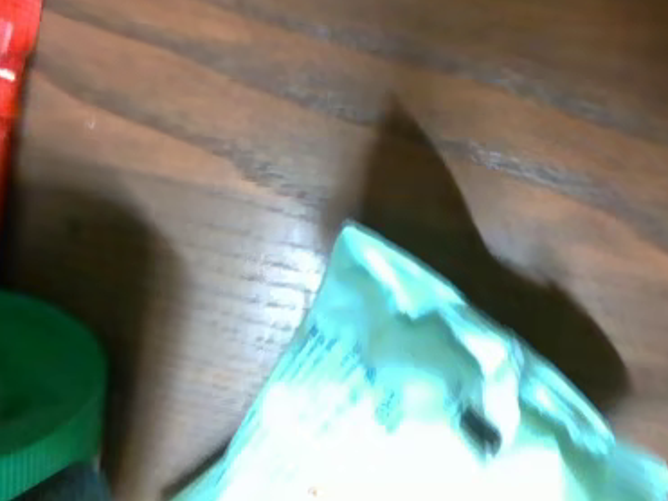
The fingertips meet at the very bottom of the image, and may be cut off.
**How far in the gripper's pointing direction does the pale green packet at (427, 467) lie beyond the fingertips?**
0.7cm

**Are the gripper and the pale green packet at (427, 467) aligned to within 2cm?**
yes

